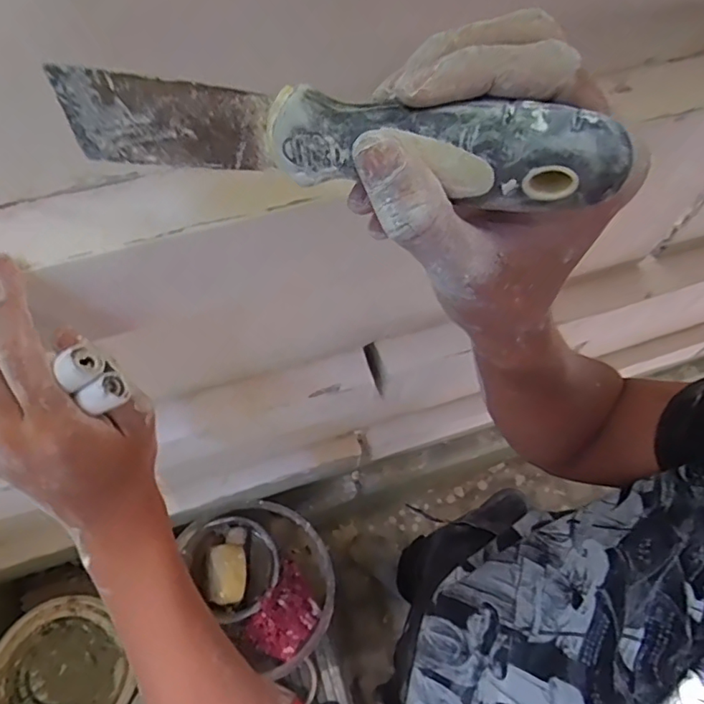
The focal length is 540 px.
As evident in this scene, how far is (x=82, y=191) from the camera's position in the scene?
271mm

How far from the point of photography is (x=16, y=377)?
0.245 m

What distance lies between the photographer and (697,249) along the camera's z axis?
0.594 m

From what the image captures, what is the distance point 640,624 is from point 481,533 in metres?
0.270

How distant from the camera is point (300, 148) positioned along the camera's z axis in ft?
0.581

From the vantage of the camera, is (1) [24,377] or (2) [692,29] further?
(2) [692,29]

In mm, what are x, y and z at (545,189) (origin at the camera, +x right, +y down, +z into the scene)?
(56, -47, 159)

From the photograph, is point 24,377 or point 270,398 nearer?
point 24,377

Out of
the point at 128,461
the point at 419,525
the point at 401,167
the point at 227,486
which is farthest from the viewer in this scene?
the point at 419,525

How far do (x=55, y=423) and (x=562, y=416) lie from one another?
284mm

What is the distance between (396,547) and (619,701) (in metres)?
1.237

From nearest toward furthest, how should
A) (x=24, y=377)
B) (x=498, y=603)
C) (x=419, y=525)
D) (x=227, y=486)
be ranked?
(x=24, y=377)
(x=498, y=603)
(x=227, y=486)
(x=419, y=525)

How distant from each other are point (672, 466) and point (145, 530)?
317 mm

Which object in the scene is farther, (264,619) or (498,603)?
(264,619)

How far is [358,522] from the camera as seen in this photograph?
58.73 inches

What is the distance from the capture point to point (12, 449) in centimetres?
25.9

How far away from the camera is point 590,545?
1.207 feet

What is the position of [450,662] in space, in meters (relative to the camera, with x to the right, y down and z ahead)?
(0.082, 0.257, 0.452)

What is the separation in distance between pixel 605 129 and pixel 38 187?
252 millimetres

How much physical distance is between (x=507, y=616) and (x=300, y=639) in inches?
19.30

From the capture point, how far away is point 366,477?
3.479 ft

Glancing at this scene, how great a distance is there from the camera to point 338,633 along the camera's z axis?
1.343 metres

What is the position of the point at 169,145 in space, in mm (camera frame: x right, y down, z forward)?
(-68, -77, 202)
